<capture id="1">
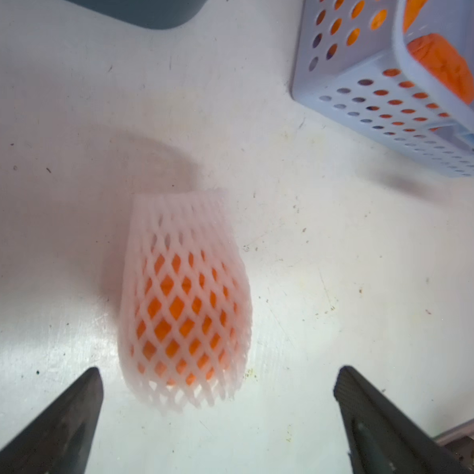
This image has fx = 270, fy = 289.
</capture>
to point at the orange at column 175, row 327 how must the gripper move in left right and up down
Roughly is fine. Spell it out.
left two centimetres; up one centimetre

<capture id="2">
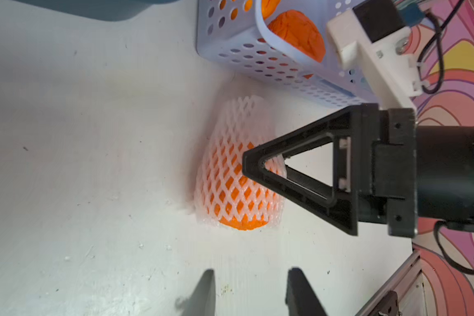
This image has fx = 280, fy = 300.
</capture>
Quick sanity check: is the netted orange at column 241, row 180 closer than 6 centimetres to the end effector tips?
nope

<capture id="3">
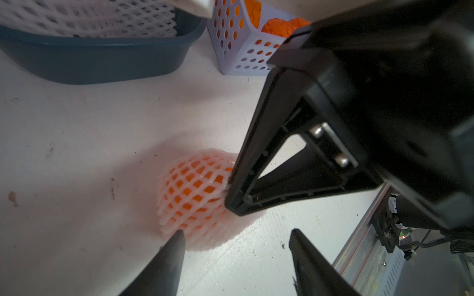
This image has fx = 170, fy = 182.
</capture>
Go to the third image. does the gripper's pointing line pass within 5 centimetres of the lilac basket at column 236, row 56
nope

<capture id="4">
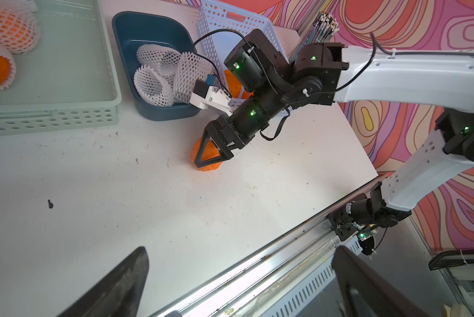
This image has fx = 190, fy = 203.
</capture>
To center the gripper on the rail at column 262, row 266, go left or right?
right

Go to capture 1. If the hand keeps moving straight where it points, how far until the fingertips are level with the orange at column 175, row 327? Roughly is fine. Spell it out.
two centimetres

